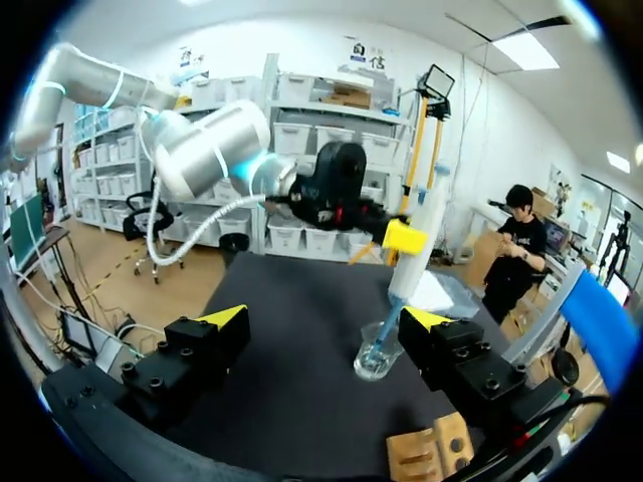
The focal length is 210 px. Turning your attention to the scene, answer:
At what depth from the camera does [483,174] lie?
6.799 ft

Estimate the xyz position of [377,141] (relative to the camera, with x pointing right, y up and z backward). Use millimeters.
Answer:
(395, 715, -1482)

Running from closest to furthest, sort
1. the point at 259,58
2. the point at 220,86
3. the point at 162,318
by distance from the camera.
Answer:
the point at 162,318
the point at 220,86
the point at 259,58

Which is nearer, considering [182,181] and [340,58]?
[182,181]

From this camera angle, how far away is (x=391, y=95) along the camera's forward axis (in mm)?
1751

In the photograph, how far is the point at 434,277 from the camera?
0.448 metres

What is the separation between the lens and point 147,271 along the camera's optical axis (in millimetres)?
1397

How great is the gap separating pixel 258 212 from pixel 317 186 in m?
1.574

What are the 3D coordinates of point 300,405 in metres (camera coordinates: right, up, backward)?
(-0.035, -0.241, -0.226)

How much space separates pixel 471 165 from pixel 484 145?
1.209 feet

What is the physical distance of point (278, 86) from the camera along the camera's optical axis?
1310mm

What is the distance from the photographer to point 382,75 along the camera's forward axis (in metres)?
1.664

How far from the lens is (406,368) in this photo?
295 millimetres

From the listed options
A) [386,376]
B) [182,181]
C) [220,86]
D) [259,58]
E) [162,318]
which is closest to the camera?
[182,181]

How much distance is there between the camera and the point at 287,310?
40.5cm

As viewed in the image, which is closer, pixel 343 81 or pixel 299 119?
pixel 343 81

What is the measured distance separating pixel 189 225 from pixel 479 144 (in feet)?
10.914

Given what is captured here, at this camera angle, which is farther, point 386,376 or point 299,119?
point 299,119

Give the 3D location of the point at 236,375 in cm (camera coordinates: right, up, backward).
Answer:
(-13.7, -21.6, -25.2)

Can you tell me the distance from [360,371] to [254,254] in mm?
425

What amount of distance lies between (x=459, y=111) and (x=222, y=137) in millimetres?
2600

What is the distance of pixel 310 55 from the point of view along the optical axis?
1.565 meters

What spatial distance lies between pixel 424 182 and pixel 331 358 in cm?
221.1
